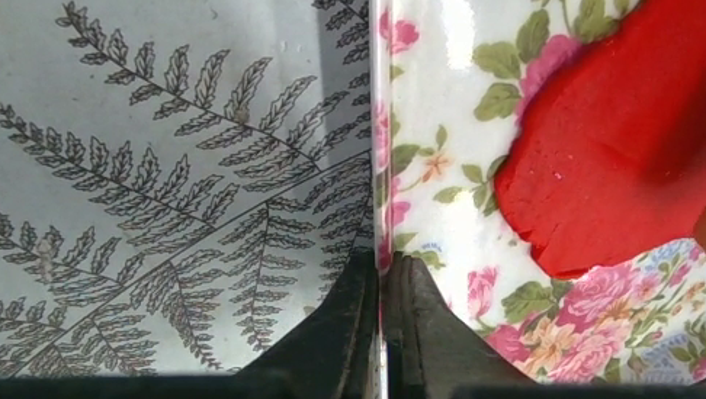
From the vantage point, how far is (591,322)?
8.24 inches

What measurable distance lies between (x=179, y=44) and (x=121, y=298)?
0.055 m

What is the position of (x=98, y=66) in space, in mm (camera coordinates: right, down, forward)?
(-42, -22, 106)

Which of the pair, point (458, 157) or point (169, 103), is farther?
point (458, 157)

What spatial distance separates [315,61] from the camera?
0.120 metres

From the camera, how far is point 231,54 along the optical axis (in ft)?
0.372

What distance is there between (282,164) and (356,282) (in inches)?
1.16

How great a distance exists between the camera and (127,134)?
114mm

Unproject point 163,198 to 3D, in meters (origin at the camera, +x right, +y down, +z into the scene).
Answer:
(-0.036, 0.000, 0.123)

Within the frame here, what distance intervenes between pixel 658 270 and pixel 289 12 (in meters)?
0.162

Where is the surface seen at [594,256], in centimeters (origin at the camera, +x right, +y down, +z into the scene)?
(7.3, 1.7, 18.4)

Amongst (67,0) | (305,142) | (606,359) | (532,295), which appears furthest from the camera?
(606,359)

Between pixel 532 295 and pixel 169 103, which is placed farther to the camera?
pixel 532 295

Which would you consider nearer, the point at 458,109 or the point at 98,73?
the point at 98,73

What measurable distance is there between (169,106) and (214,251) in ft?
0.113

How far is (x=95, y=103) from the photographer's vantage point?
4.28 inches

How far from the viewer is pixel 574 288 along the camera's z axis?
0.631 ft

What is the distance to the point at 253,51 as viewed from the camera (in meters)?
0.114

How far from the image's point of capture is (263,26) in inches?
4.43

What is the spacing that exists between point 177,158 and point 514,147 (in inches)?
3.07

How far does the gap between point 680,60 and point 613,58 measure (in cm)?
2.3

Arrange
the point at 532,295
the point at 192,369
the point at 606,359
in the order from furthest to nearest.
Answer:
the point at 606,359 → the point at 532,295 → the point at 192,369

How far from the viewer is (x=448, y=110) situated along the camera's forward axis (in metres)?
0.136
